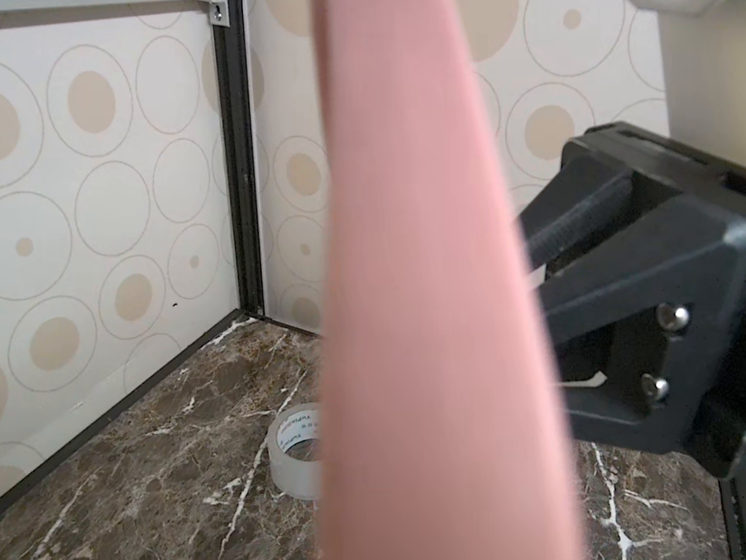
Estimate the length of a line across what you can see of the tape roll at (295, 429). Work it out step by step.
Physical size: about 9.3 cm
Opposite edges: (291, 408), (293, 497)
Apparent size = sqrt((293 - 291)^2 + (497 - 408)^2) = 89 px
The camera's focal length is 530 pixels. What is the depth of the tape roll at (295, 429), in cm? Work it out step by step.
Depth = focal length * physical size / apparent size = 530 * 9.3 / 89 = 55.4 cm
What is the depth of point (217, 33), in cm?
68.9
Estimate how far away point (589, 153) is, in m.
0.15
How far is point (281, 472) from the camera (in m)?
0.57
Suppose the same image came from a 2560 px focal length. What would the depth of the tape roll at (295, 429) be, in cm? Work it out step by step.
Depth = focal length * physical size / apparent size = 2560 * 9.3 / 89 = 267.5 cm
